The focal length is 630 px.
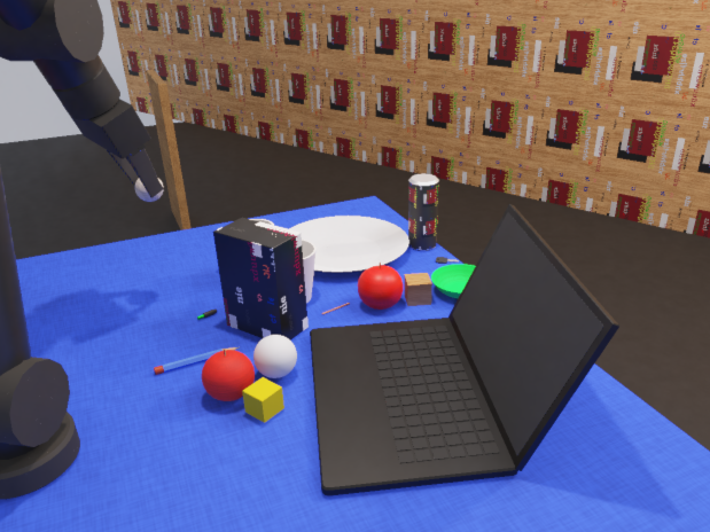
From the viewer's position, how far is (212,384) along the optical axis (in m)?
0.769

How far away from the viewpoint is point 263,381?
0.779 m

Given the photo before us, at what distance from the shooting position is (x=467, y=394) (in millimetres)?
774

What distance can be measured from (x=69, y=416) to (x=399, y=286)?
1.580ft

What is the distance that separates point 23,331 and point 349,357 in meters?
0.391

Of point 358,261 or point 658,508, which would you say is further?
point 358,261

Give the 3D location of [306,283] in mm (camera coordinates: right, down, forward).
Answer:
(-75, 28, 992)

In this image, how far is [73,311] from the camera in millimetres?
1015

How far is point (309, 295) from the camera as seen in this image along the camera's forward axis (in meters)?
1.012

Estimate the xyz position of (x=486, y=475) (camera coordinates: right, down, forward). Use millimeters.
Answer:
(140, 222, 663)

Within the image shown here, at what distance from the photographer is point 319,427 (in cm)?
73.3

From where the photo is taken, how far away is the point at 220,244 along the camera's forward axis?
0.893 m

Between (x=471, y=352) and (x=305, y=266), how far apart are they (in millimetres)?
291

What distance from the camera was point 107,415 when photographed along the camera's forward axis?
0.784m

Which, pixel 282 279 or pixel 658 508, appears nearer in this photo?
pixel 658 508

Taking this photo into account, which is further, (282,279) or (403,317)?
(403,317)

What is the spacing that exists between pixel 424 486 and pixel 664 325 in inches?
75.79
